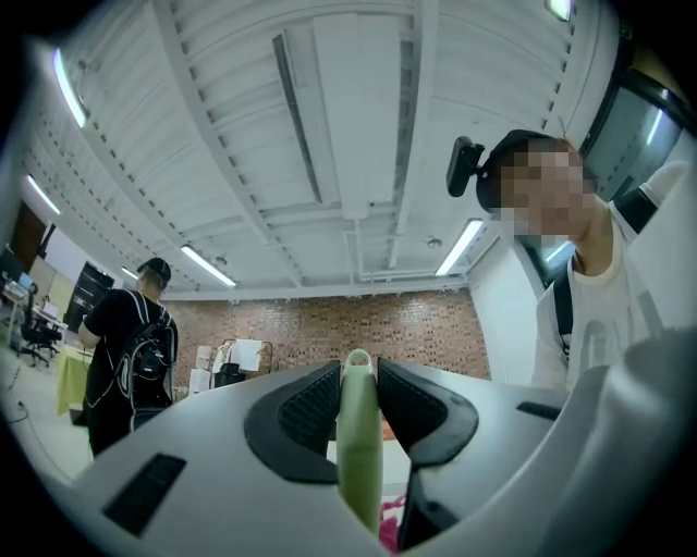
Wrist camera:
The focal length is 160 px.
what is the distance from camera to pixel <381, 291> minus the distance to pixel <315, 226>
Roughly is fine. Reply in plain English. -> Roughly 91 cm.
Give me the range from the camera to pixel <475, 201>. Roughly is fine. Reply in plain English. -> The depth is 176 cm.
What is the depth value of pixel <403, 301>? Roughly is fine. Reply in plain English. -> 300 cm.
Any idea how far pixel <479, 294> is from pixel <403, 301>? Roughly is fine. Reply in plain English. -> Roughly 151 cm in a straight line.
Depth reading at pixel <294, 343>? Roughly is fine. Reply in plain English. -> The depth is 274 cm.
Looking at this photo, what's the depth of pixel <479, 294>? Roughly is fine. Reply in plain English. -> Close to 268 cm.
Work out how far pixel <255, 319> is from the camera's viewpoint. Roughly is fine. Reply in plain English. -> Approximately 300 cm.
